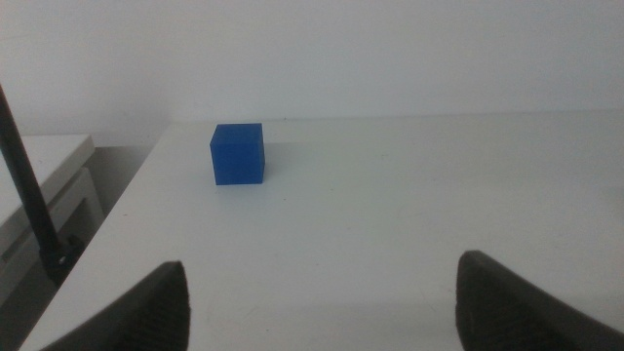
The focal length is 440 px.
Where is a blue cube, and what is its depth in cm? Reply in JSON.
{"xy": [238, 153], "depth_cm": 47.2}
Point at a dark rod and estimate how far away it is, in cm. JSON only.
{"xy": [28, 195], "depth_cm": 44.4}
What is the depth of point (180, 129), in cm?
64.2
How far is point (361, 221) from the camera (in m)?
0.426
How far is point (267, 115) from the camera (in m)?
0.656
